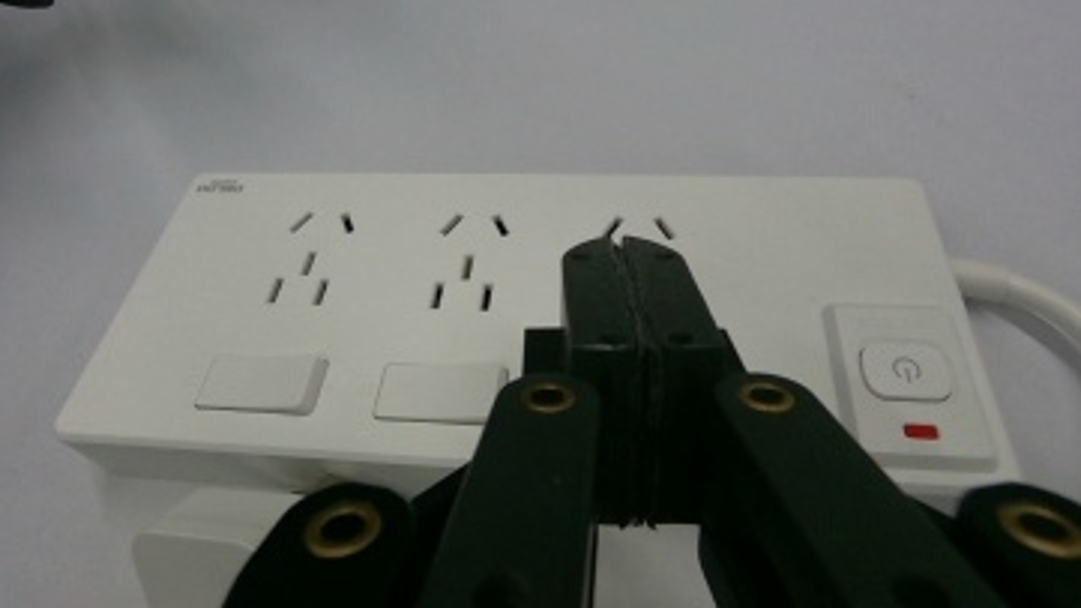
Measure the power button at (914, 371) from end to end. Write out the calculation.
Actual span ≈ 1.7 cm
Endpoints: (863, 371), (947, 371)
Apparent span = 947 − 863 = 84 px
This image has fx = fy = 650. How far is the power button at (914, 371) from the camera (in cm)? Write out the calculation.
Depth = focal length × actual span ÷ apparent span = 650 × 1.7 ÷ 84 = 13.2 cm
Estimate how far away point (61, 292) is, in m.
0.20
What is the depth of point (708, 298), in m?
0.16
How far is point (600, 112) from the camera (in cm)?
23.6
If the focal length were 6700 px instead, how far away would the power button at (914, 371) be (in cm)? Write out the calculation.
Depth = focal length × actual span ÷ apparent span = 6700 × 1.7 ÷ 84 = 135.6 cm
